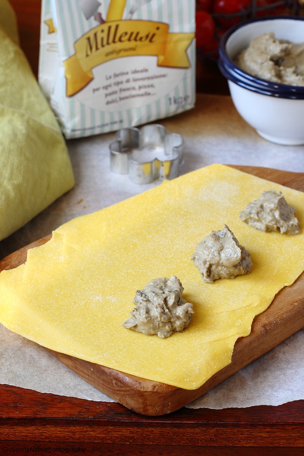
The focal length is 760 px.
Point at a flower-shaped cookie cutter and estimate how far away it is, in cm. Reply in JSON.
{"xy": [146, 153], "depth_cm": 59.1}
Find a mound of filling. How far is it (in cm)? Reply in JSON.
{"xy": [160, 308], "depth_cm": 42.1}
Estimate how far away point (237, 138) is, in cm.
61.0
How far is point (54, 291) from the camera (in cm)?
44.2
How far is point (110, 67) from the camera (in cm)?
58.0
